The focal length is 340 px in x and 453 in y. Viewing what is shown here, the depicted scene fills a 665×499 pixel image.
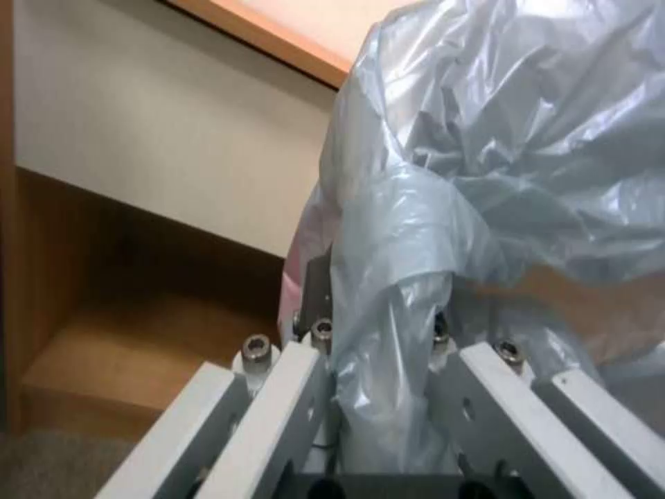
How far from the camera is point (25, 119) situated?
0.290 metres

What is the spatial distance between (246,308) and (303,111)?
418 millimetres

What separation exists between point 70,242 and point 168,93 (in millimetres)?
280

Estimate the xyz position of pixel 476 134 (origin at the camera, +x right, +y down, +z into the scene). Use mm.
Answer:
(49, -29, 114)

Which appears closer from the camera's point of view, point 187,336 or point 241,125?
point 241,125

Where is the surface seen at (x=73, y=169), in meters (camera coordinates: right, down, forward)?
(-0.237, -0.055, 0.307)

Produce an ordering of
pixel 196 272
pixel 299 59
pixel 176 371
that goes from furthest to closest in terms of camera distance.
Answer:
pixel 196 272 > pixel 176 371 > pixel 299 59

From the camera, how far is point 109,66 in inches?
10.97

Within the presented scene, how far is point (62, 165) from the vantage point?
1.002 ft

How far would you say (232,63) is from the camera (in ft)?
0.928

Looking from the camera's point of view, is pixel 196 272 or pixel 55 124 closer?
pixel 55 124

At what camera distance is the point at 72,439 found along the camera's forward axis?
45.4 centimetres

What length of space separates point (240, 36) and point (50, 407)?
1.428ft

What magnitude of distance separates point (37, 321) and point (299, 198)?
0.360 metres

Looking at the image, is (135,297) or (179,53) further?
(135,297)

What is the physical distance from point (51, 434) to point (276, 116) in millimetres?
451

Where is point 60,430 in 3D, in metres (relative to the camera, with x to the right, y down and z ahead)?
(-0.368, 0.182, 0.454)

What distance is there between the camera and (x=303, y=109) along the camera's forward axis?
0.988 feet

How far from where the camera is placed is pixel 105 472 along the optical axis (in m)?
0.444

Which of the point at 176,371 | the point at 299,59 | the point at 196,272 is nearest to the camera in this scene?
the point at 299,59

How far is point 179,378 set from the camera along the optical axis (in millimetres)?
495

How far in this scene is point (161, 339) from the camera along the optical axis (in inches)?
20.74

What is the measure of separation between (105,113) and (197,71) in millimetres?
87
